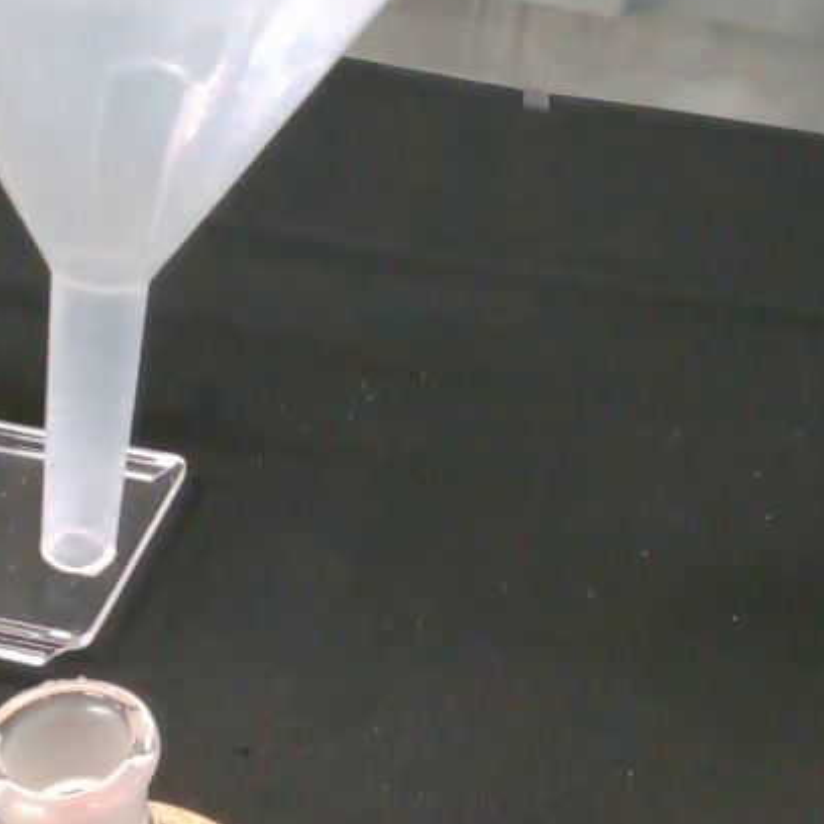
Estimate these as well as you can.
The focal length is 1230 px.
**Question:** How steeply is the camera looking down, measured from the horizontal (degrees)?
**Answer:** 30

